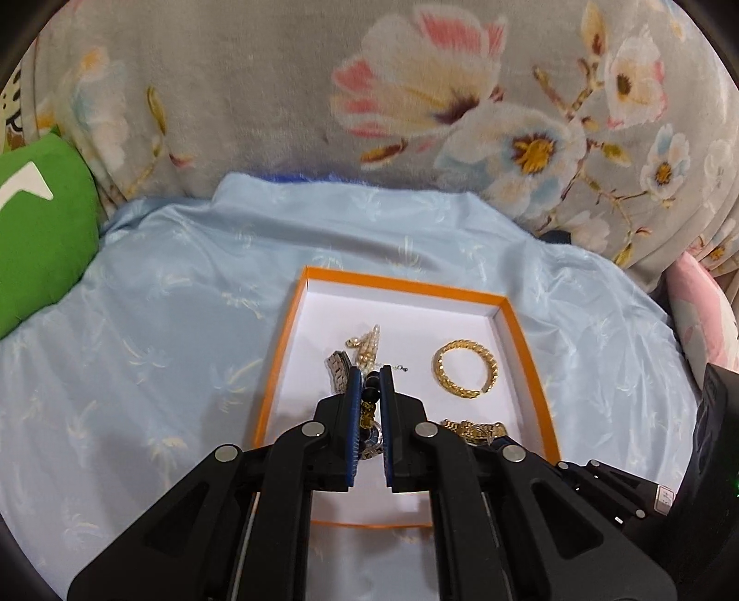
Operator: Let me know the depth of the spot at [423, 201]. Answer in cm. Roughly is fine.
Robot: Close to 32 cm.
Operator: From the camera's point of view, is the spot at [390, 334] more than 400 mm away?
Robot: no
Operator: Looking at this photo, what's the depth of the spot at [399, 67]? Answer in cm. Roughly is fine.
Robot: The depth is 22 cm.
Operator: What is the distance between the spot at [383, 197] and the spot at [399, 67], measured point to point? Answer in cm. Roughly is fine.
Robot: Estimated: 15 cm.
